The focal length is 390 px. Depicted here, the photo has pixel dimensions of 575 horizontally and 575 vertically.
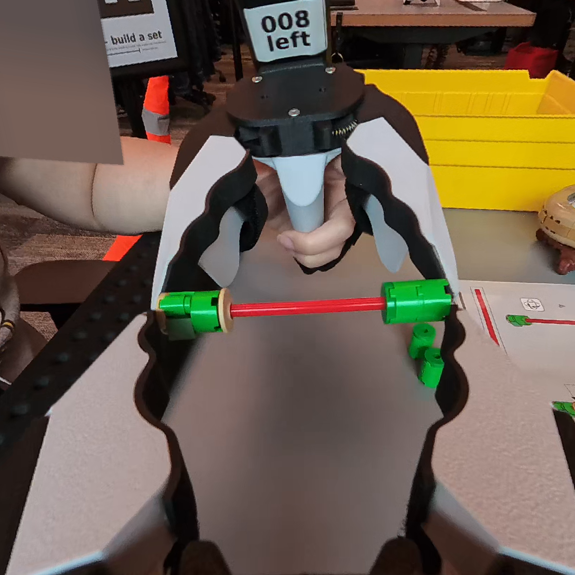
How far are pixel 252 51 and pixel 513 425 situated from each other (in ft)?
0.73

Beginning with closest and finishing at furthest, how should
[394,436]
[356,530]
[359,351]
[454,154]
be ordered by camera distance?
[356,530], [394,436], [359,351], [454,154]

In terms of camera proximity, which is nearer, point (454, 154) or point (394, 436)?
point (394, 436)

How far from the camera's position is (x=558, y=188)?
0.42 m

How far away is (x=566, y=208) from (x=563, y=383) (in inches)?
6.64

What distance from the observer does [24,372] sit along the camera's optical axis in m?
0.25

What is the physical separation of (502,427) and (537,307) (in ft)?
0.94

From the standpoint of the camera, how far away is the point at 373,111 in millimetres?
204

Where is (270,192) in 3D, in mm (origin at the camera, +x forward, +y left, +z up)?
(258, 10, 57)

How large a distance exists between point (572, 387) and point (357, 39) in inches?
72.06

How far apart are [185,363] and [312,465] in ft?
0.40

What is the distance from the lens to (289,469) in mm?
210

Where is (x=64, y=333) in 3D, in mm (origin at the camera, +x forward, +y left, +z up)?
(284, 158, -36)

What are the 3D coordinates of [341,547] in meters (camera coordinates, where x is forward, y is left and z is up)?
(0.174, -0.027, -0.129)

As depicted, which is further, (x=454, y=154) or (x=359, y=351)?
(x=454, y=154)

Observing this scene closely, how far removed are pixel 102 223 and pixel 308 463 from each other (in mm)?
320

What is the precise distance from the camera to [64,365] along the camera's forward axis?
0.26 meters

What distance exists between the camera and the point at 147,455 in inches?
2.89

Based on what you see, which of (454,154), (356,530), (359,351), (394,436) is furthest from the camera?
(454,154)

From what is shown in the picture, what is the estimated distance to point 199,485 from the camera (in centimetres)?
20.5

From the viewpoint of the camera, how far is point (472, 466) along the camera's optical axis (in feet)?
0.22

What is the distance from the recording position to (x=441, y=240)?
5.93 inches
